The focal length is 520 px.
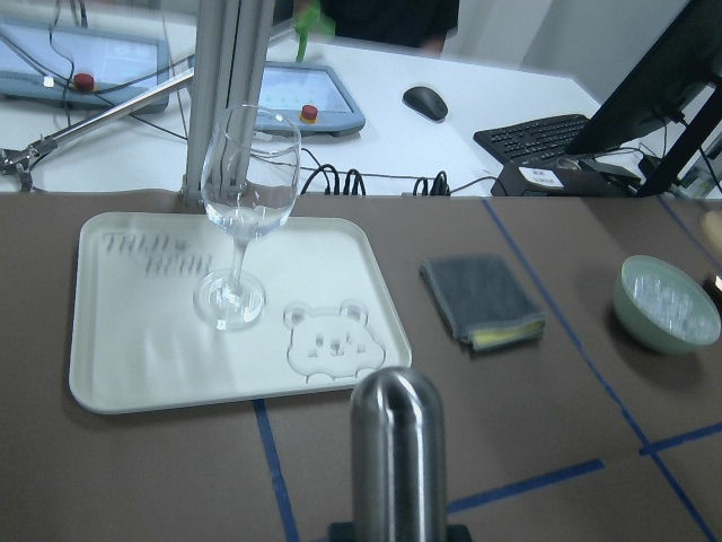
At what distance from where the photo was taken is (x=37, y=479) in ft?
1.152

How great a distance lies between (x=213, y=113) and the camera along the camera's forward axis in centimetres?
51.5

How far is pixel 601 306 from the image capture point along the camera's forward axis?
2.047 ft

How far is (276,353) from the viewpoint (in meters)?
0.460

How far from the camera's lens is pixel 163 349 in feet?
1.418

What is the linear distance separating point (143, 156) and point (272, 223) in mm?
374

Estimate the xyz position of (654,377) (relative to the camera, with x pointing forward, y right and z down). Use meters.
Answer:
(0.575, 0.322, 0.114)

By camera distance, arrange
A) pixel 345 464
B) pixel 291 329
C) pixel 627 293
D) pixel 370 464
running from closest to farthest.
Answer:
pixel 370 464
pixel 345 464
pixel 291 329
pixel 627 293

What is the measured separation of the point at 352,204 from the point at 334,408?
10.20 inches

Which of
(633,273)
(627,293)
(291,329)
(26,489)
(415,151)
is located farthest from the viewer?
(415,151)

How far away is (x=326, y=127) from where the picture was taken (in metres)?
0.854

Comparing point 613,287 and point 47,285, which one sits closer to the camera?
point 47,285

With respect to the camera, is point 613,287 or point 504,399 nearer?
point 504,399

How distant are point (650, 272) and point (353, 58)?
0.681 m

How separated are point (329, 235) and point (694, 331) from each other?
440 millimetres

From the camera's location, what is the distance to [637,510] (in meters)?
0.465

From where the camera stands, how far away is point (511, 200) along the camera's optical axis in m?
0.706

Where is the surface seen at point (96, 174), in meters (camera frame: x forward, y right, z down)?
(0.658, -0.332, -0.125)

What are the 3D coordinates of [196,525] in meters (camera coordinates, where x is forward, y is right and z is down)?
(0.361, -0.113, 0.173)

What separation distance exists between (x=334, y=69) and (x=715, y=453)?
0.831 meters

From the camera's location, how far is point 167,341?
43.8 cm

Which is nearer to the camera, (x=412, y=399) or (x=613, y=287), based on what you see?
(x=412, y=399)

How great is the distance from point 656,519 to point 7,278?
1.961ft
